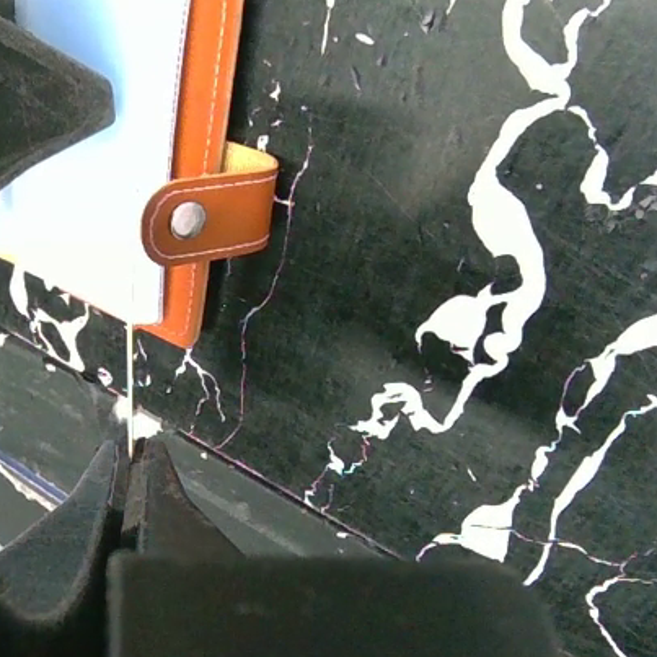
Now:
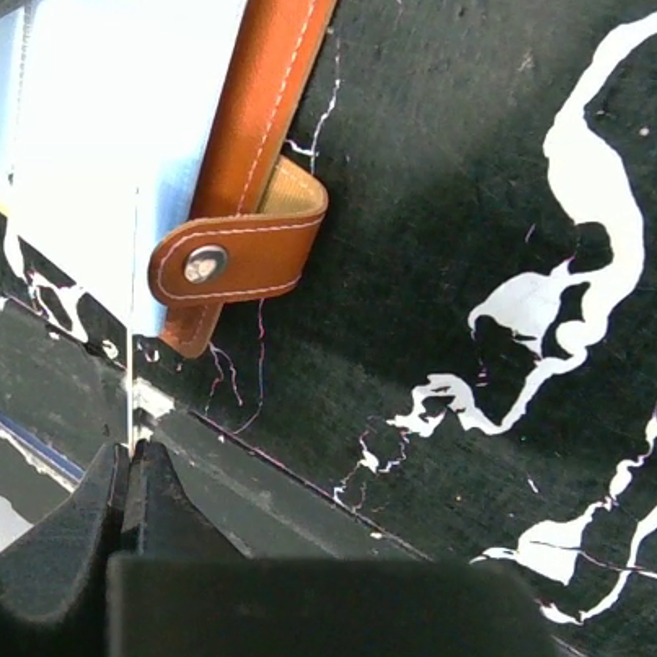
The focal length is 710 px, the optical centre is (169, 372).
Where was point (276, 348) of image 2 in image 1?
[256, 367]
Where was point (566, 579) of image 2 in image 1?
[502, 557]
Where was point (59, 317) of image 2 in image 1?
[58, 349]
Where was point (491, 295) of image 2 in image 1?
[432, 315]
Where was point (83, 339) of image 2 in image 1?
[80, 369]
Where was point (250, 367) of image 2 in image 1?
[232, 387]
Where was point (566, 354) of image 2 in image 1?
[492, 361]
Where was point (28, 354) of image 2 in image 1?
[24, 386]
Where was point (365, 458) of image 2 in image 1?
[333, 462]
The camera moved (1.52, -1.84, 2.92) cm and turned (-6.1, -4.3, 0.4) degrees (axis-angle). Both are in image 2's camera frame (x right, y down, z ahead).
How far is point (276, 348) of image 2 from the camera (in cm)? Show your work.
Match in image 1: (256, 367)
Lens distortion: small
Without the rotation = (256, 367) rotated by (6.1, 4.3, -0.4) degrees = (311, 290)
Disparity in y = 290 − 348 = -58 px
Pixels from centre = 290 − 372 = -82 px
Depth = (focal length × move down − pixels from centre × move ahead) ÷ disparity = (710 × (-1.84) − (-82) × 2.92) ÷ (-58) = (-1306.4 − (-239.44)) ÷ (-58) = -1066.96 ÷ (-58) = 18.4 cm
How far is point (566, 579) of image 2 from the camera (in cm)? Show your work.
Match in image 1: (502, 557)
Lens distortion: small
Without the rotation = (502, 557) rotated by (6.1, 4.3, -0.4) degrees = (562, 481)
Disparity in y = 481 − 579 = -98 px
Pixels from centre = 481 − 372 = 109 px
Depth = (focal length × move down − pixels from centre × move ahead) ÷ disparity = (710 × (-1.84) − 109 × 2.92) ÷ (-98) = (-1306.4 − 318.28) ÷ (-98) = -1624.68 ÷ (-98) = 16.6 cm
